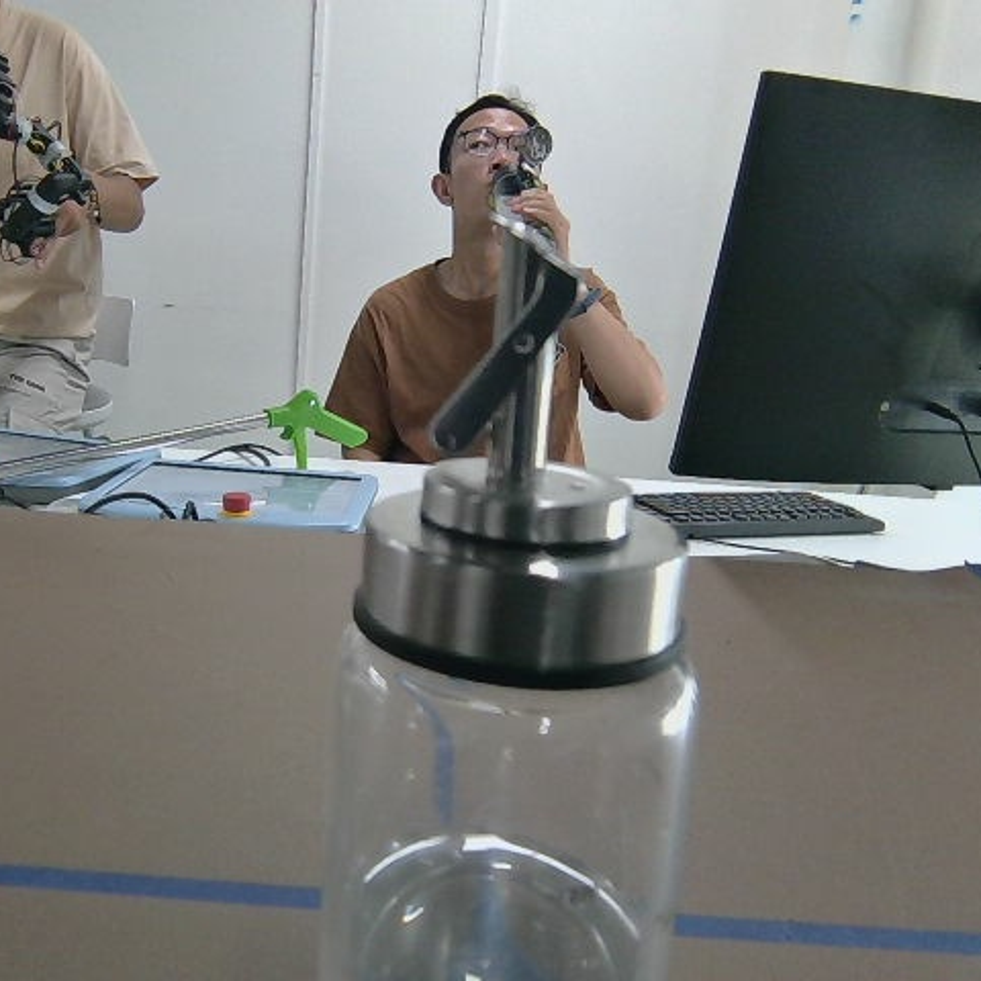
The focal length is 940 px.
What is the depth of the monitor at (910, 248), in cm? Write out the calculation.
Actual span ≈ 31.4 cm
Edge pixels: (855, 483), (945, 99)
Span in the image = √((945 - 855)² + (483 - 99)²) = 394 px
Depth = focal length × actual span / span in the image = 940 × 31.4 / 394 = 74.9 cm
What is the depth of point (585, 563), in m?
0.132
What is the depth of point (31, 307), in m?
1.691
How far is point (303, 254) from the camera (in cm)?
250.3
